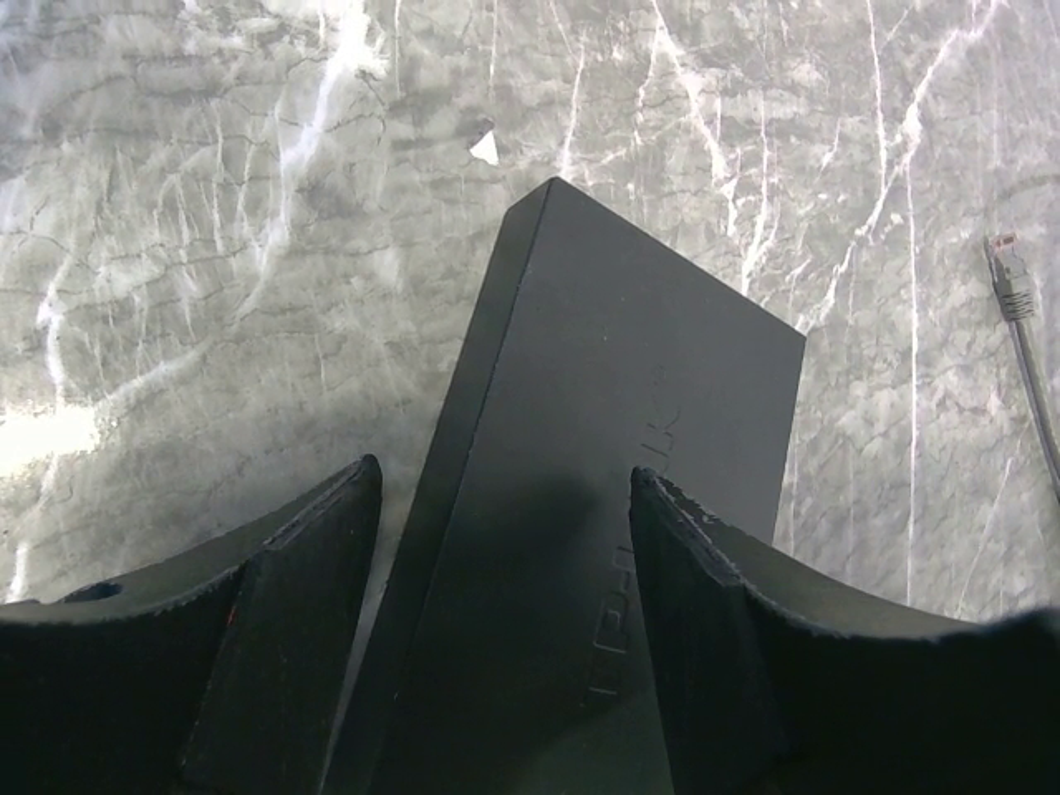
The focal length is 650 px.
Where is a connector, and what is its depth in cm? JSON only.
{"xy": [1011, 277], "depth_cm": 31.7}
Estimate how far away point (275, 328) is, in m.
0.147
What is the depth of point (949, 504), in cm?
28.1
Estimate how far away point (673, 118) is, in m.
0.219
